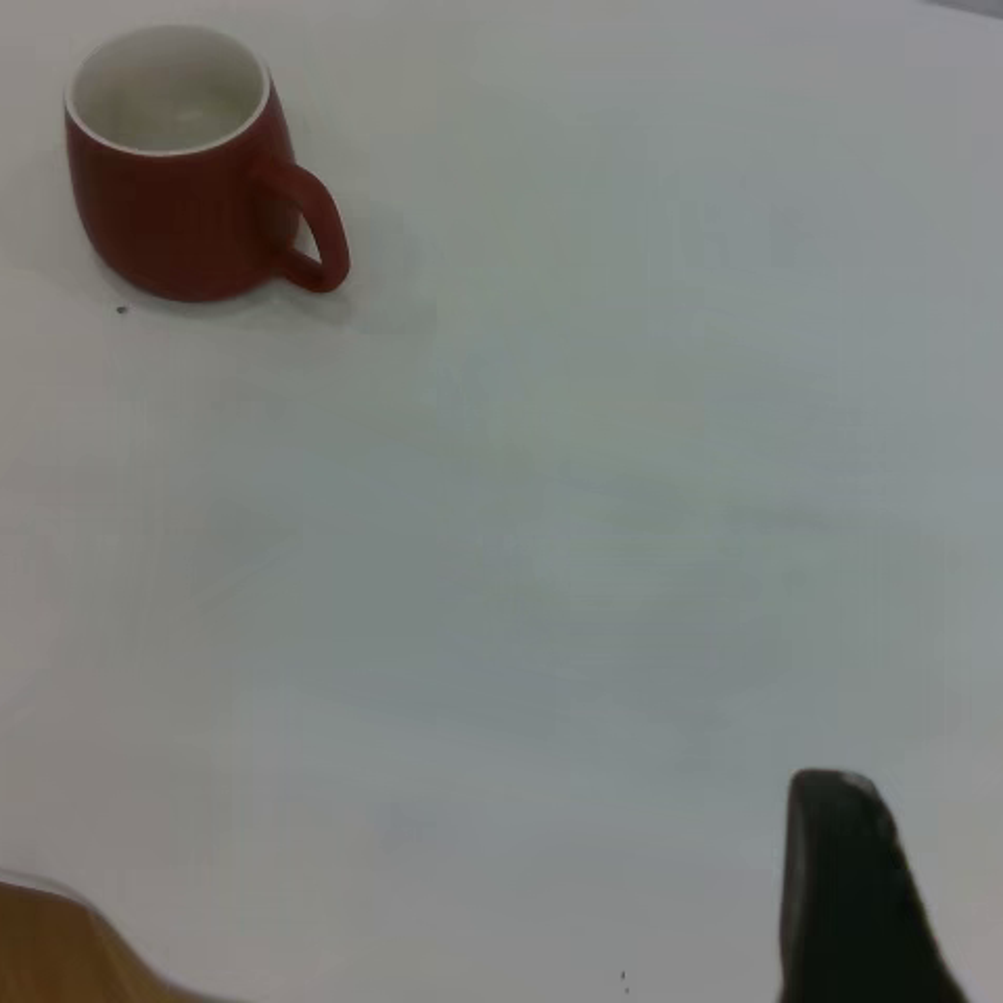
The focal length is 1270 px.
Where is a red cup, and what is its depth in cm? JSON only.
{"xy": [176, 176], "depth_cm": 51.4}
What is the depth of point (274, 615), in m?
0.51
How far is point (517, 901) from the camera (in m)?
0.46
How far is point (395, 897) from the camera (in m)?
0.46
